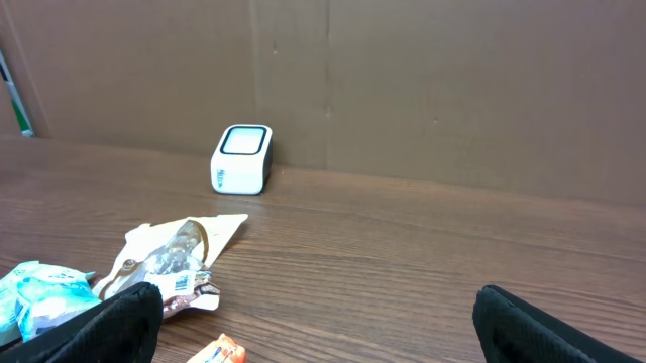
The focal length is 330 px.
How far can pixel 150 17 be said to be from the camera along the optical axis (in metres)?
0.63

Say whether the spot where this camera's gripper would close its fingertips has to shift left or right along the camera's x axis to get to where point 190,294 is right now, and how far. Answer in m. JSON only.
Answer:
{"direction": "left", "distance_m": 0.118}

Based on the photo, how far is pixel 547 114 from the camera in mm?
506

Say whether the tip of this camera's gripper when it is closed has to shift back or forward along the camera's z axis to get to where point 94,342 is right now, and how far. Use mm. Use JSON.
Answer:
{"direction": "back", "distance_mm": 26}

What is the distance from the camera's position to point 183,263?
1.148 ft

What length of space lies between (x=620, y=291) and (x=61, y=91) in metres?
1.09

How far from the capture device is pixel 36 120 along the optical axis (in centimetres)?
84.1

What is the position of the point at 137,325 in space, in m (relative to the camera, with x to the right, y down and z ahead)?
(-0.047, 0.038, 0.084)

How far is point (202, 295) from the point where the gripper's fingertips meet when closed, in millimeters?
232

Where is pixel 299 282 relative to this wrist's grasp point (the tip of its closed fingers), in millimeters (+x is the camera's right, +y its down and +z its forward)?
(-23, 80, 271)

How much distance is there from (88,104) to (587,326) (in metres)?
0.98

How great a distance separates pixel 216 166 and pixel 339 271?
0.28 meters

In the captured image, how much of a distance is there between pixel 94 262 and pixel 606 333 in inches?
21.67

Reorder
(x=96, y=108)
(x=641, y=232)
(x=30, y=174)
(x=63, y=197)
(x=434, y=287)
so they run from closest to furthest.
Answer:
1. (x=434, y=287)
2. (x=641, y=232)
3. (x=63, y=197)
4. (x=30, y=174)
5. (x=96, y=108)

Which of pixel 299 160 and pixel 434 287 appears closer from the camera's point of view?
pixel 434 287

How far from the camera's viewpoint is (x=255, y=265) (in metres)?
0.39

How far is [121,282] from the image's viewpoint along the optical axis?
354mm

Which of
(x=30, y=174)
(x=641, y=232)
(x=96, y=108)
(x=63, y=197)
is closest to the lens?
(x=641, y=232)

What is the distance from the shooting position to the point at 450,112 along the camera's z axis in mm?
545

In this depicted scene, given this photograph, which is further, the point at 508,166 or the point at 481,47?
the point at 508,166

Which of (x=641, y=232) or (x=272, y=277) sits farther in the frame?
(x=641, y=232)

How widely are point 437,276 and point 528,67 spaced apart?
0.35m

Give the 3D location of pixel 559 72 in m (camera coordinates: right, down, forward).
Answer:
(0.354, -0.159, 0.479)

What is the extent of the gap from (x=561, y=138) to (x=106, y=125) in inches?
36.78

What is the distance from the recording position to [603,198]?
532 millimetres

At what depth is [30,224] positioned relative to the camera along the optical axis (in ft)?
1.54

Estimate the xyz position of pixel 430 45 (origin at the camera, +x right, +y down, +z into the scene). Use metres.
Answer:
(0.174, -0.211, 0.513)
